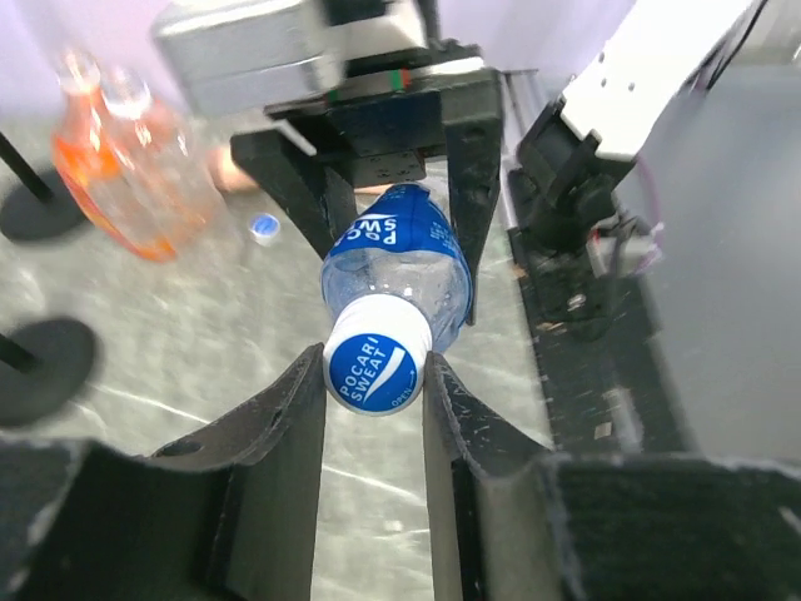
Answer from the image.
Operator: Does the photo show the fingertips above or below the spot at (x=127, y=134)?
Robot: Below.
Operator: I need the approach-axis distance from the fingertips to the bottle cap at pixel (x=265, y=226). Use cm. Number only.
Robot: 31.3
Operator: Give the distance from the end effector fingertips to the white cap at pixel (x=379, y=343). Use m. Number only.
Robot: 0.019
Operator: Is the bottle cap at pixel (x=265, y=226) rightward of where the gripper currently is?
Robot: No.
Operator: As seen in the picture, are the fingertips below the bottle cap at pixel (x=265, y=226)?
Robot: Yes.
